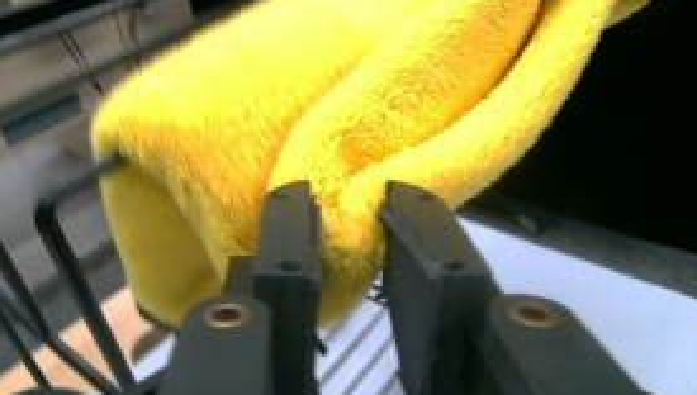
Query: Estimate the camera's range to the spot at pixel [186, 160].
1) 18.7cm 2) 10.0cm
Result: 2) 10.0cm
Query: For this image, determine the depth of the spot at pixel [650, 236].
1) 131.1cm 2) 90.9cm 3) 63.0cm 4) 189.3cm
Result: 1) 131.1cm
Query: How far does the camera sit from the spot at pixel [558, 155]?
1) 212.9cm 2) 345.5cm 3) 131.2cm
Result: 3) 131.2cm
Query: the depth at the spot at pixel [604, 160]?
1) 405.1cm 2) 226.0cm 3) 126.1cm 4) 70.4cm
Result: 3) 126.1cm
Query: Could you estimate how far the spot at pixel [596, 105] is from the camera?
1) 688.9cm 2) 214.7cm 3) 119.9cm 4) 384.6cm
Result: 3) 119.9cm
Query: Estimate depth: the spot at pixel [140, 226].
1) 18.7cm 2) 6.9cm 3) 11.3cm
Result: 3) 11.3cm
